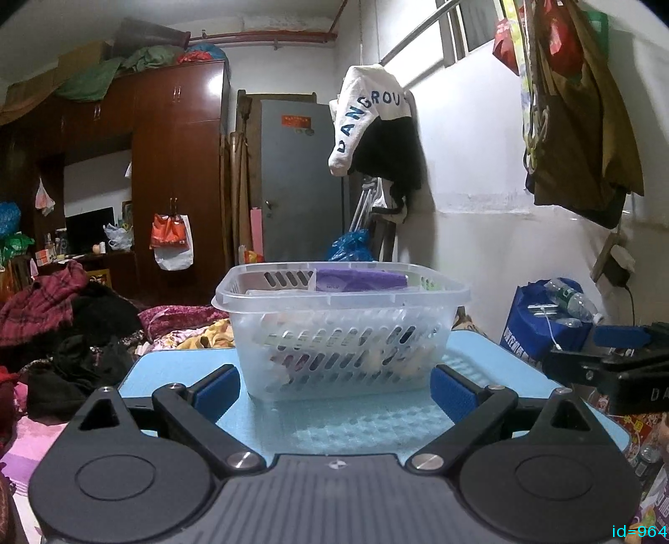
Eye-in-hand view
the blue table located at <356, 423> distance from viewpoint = 11.8 in.
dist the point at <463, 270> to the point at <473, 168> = 16.0 in.
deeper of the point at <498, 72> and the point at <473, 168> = The point at <473, 168>.
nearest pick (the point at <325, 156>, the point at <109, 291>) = The point at <109, 291>.
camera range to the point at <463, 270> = 45.9 in.
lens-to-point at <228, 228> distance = 95.0 in.
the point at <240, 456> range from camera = 2.5 in.
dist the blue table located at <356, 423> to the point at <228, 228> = 94.6 in.
